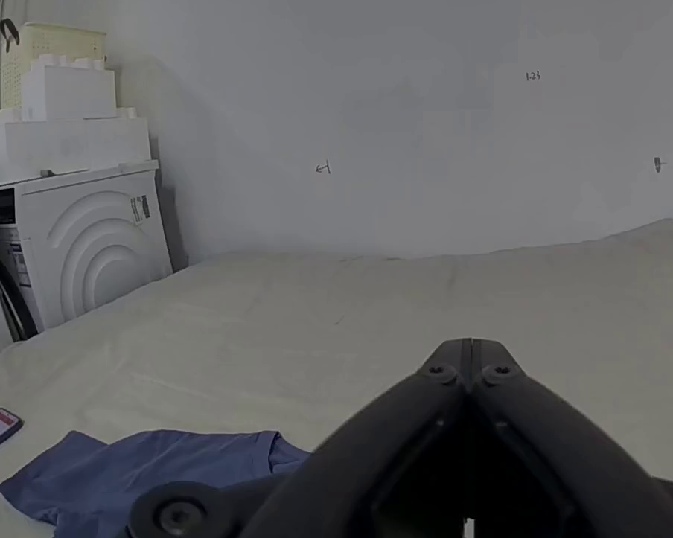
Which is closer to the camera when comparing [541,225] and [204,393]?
[204,393]

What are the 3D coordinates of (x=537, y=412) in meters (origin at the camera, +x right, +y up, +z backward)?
(0.037, -0.031, -0.077)

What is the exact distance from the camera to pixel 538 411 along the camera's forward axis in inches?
3.03

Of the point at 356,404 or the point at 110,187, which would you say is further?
the point at 110,187

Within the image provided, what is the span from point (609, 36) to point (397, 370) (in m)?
1.016

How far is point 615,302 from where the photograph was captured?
617mm

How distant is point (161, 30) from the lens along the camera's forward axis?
4.508 ft

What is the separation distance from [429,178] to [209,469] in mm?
950

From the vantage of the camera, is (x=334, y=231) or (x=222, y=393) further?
(x=334, y=231)

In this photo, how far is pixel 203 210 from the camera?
1516 mm

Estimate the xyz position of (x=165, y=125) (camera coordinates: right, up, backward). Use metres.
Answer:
(-0.667, 0.485, -1.479)

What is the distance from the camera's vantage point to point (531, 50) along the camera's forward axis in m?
0.935

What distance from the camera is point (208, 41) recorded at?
4.285ft

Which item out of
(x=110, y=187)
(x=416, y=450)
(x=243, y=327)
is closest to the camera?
(x=416, y=450)

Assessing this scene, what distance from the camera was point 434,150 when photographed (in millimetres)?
1131

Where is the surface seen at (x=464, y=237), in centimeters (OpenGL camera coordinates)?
(36.7, 8.8, -117.9)

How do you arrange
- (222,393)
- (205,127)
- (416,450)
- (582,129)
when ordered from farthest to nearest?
(205,127)
(582,129)
(222,393)
(416,450)

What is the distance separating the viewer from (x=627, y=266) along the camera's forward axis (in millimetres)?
732

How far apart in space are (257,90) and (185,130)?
13.64 inches

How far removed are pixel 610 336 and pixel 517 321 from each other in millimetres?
166

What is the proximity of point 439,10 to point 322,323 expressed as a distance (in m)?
0.882

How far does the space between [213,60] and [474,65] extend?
0.889 meters

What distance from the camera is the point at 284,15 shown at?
117.2 cm
